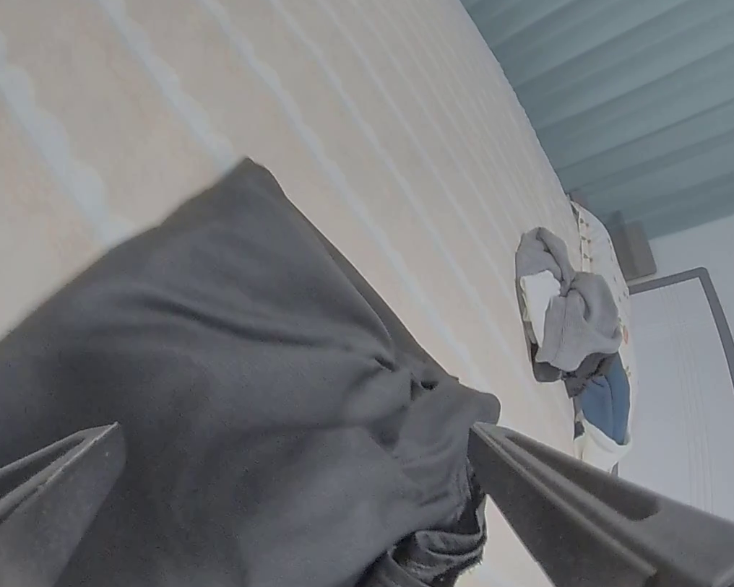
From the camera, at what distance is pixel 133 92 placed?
144 millimetres

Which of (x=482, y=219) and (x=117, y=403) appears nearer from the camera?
(x=117, y=403)

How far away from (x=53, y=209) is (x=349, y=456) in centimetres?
17.2

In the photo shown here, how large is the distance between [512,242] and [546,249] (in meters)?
0.077

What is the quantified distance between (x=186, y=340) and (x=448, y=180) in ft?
1.167

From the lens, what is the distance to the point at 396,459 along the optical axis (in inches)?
8.06

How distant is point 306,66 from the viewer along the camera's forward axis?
0.257 meters

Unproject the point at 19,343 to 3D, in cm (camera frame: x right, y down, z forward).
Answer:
(-11.1, 2.0, 8.9)

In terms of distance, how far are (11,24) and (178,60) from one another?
92 mm

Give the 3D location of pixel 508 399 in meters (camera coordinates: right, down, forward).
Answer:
(0.163, 0.122, 0.423)

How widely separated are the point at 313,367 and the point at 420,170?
259 mm

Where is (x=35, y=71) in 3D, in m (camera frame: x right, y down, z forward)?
(-0.143, -0.097, 0.105)

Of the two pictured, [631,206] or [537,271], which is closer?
[537,271]

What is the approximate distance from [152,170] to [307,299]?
3.83 inches

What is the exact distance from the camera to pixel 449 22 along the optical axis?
0.712 m

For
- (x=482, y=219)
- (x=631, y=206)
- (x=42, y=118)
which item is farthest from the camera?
(x=631, y=206)

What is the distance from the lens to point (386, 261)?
281 millimetres

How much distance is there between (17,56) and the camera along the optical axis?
3.85 inches

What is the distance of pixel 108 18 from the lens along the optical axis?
0.134 metres

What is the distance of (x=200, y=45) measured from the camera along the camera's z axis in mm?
181

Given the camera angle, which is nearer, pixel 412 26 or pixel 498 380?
pixel 498 380

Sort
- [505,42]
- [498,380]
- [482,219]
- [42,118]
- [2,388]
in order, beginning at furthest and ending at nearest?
[505,42] > [482,219] > [498,380] > [42,118] > [2,388]

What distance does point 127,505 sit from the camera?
107mm
